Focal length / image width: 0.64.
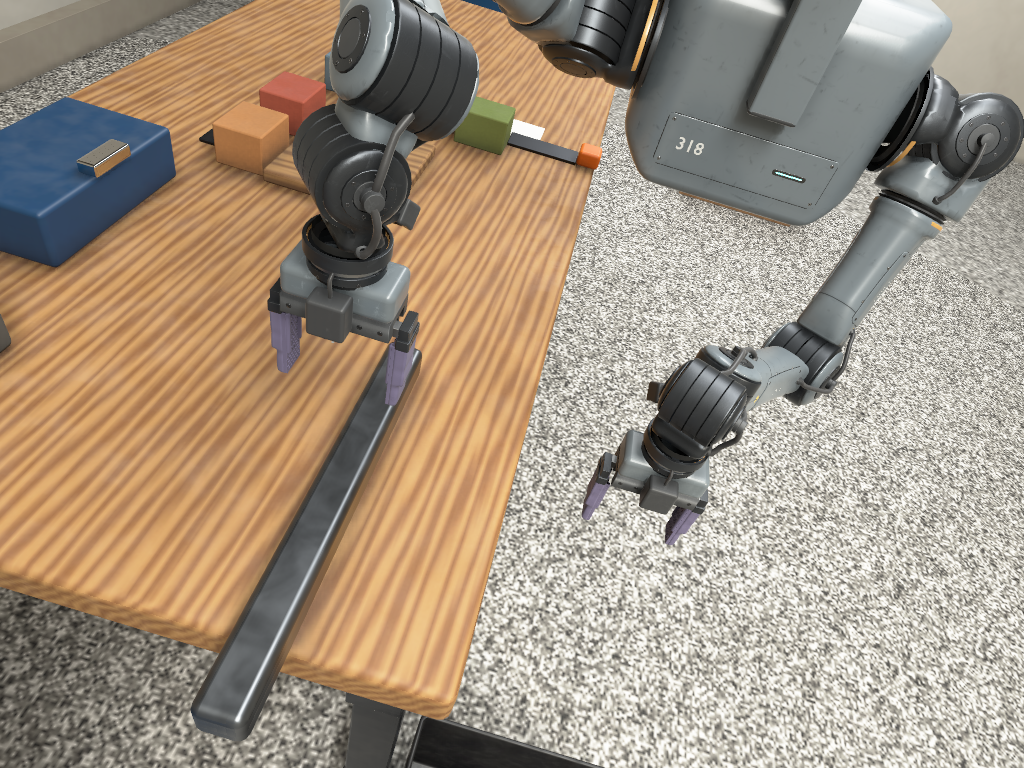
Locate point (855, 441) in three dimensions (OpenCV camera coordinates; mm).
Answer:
(1220, 204, 2357)

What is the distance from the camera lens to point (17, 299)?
874 millimetres

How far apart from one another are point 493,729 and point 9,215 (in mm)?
1280

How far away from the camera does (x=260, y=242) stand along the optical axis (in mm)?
1065

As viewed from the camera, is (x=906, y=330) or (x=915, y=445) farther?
(x=906, y=330)

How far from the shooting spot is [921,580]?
6.490ft

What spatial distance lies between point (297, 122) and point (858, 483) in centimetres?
200.5

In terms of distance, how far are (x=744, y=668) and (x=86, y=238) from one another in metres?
1.665

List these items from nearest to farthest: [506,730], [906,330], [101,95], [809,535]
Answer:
[101,95] < [506,730] < [809,535] < [906,330]

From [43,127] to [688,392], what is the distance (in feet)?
3.377

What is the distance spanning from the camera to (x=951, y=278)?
134.56 inches

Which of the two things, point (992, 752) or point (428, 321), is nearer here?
point (428, 321)

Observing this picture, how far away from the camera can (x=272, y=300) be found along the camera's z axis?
1.842ft

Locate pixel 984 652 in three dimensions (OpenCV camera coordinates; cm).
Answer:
(131.5, 74.7, 184.7)

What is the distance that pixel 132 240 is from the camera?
3.290ft

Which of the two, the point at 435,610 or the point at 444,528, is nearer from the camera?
the point at 435,610

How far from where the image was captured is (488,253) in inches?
46.46

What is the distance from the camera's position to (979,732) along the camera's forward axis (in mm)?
1674

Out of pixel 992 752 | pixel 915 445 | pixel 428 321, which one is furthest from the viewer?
pixel 915 445

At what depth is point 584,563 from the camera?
177.1 cm

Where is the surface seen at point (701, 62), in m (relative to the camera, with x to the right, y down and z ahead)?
(0.227, -0.385, 0.795)

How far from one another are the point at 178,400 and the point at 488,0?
224.6 cm

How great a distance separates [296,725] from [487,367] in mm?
914
